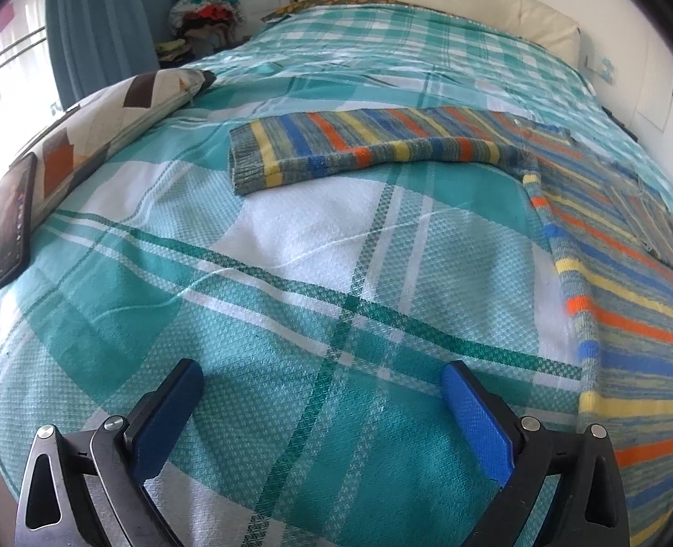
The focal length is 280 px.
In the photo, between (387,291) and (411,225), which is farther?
(411,225)

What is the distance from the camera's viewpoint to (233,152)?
0.614 ft

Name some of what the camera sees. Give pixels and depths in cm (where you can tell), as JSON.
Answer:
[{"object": "pillow", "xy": [109, 119], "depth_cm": 21.7}, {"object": "sweater", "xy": [620, 271]}, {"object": "phone", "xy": [10, 225]}]

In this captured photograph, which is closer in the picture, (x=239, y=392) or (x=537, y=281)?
(x=239, y=392)

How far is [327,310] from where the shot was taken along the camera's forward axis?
10.9 cm

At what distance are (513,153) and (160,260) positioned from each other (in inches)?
10.27

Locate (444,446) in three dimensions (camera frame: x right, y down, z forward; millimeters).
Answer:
(36, 55, 75)

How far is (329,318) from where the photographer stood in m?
0.106

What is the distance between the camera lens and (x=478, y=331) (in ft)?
0.334

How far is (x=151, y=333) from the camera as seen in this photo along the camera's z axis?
9.8cm

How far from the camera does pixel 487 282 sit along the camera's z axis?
0.117 meters

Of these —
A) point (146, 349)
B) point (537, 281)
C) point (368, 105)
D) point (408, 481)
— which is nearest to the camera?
point (408, 481)

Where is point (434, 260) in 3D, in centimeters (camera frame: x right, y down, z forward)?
(4.5, -0.6, 12.3)

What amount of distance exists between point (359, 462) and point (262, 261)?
0.300ft

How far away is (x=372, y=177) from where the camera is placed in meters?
0.162

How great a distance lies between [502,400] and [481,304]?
0.168 ft

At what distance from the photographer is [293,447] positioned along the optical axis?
2.91 inches

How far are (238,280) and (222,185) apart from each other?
0.083 meters
